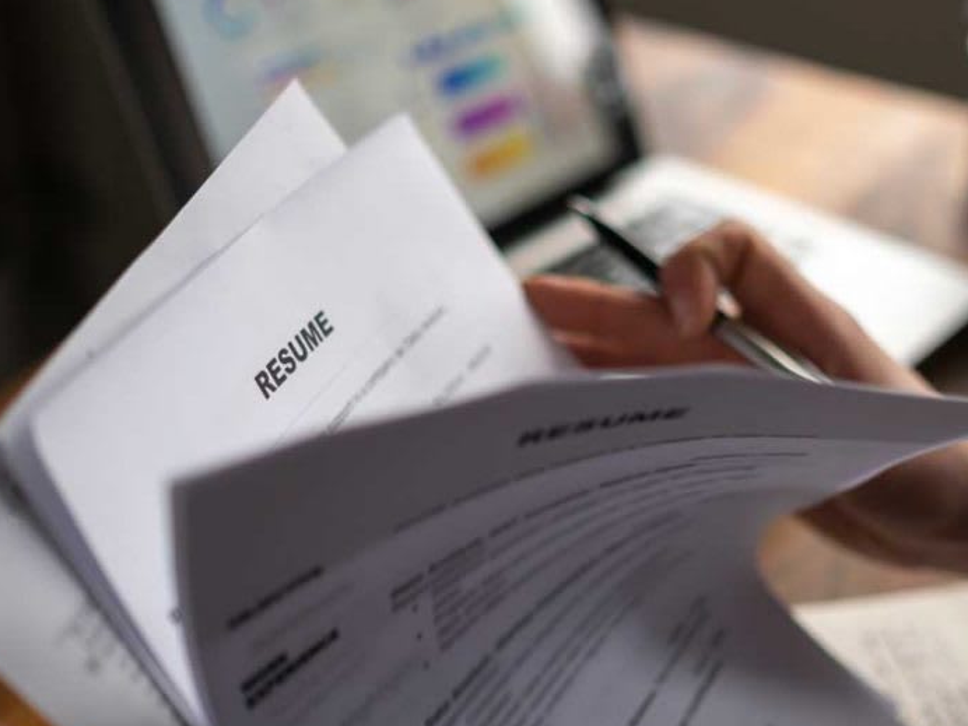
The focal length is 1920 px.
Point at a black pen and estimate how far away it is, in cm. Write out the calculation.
Pixel: (722, 316)
Endpoints: (568, 202), (831, 382)
Apparent span = √((831 − 568)² + (382 − 202)²) = 319 px
Actual span ≈ 12.1 cm
Distance from the camera = focal length × actual span ÷ apparent span = 1920 × 12.1 ÷ 319 = 72.8 cm
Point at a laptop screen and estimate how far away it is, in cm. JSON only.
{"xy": [409, 28], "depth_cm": 97.7}
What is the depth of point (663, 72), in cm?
123.6
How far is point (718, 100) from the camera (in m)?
1.195
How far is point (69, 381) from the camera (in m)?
0.535
